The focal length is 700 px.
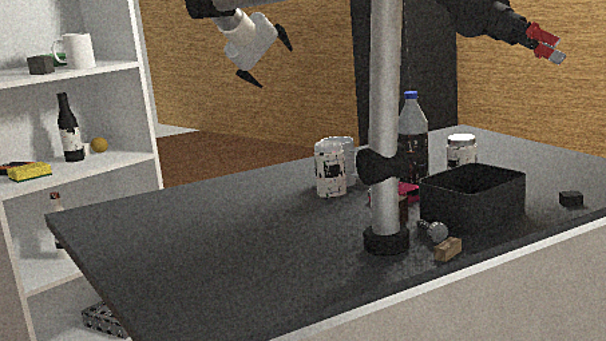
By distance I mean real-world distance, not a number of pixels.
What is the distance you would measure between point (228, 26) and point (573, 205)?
77.5cm

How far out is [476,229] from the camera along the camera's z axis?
4.247ft

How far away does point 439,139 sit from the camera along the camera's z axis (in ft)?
6.643

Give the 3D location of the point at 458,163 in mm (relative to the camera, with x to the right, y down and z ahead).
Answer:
(343, -16, 1521)

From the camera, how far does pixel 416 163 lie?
157.2 centimetres

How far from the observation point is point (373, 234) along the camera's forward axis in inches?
49.52

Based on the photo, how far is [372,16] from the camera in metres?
1.129

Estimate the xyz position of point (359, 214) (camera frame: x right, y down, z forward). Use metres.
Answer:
(0.119, 0.093, 1.470)

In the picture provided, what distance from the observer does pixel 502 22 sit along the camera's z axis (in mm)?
1492

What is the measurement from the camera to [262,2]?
1.236m

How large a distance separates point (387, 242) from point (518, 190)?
1.031 feet

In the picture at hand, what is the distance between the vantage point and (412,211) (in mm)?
1455

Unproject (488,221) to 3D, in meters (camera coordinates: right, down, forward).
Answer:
(0.357, 0.097, 1.309)

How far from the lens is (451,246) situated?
3.951ft

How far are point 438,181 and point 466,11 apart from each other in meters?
0.400

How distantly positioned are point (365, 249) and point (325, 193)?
33.1 cm
